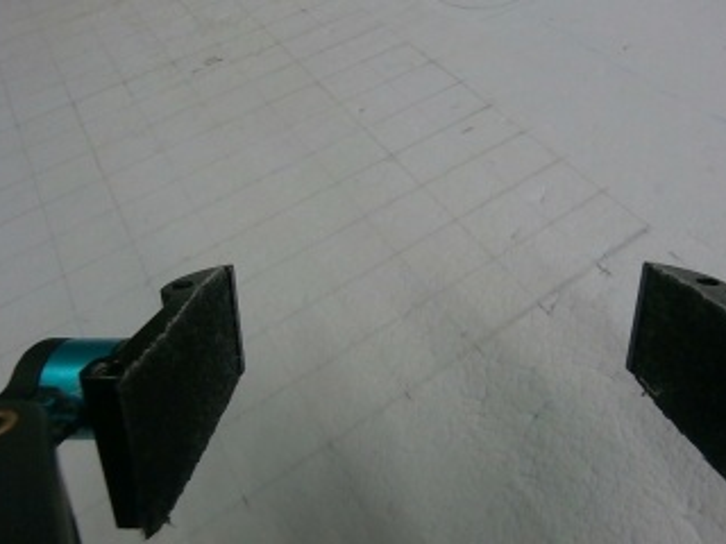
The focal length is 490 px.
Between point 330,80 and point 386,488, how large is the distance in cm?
16.7

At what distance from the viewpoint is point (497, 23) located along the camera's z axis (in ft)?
0.745

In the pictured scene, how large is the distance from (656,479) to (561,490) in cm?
2.2

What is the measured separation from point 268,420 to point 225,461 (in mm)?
14

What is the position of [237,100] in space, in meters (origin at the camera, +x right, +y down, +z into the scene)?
(-0.054, -0.073, 0.213)

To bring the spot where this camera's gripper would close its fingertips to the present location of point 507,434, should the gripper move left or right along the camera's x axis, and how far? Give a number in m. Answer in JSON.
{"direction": "right", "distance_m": 0.023}

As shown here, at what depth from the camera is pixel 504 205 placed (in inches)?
6.46

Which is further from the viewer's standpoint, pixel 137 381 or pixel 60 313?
pixel 60 313

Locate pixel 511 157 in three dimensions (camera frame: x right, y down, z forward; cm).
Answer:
(5.4, -4.2, 17.7)

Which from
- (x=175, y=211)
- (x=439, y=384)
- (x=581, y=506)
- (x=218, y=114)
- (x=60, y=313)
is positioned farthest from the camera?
(x=218, y=114)

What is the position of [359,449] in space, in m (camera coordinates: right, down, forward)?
(-0.001, 0.045, 0.124)

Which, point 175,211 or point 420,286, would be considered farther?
point 175,211

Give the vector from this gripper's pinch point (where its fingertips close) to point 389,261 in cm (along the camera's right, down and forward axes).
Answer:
(-0.5, -1.0, 4.4)

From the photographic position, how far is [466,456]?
120 mm

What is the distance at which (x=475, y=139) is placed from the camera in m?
0.184

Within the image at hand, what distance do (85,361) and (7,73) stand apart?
240mm

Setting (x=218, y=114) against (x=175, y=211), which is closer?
(x=175, y=211)

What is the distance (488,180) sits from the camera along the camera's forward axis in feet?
0.561

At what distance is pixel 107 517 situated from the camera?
0.395 ft

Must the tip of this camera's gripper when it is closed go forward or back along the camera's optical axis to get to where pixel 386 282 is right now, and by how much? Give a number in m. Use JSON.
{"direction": "forward", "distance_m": 0.040}

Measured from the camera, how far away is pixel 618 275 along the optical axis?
144 mm

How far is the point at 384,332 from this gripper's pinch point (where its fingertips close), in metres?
0.033

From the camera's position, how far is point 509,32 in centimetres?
22.2

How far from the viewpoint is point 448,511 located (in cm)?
11.4

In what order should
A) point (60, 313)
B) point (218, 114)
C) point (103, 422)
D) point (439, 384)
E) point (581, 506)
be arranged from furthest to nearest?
point (218, 114), point (60, 313), point (439, 384), point (581, 506), point (103, 422)

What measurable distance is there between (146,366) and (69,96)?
211mm

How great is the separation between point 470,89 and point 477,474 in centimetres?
15.0
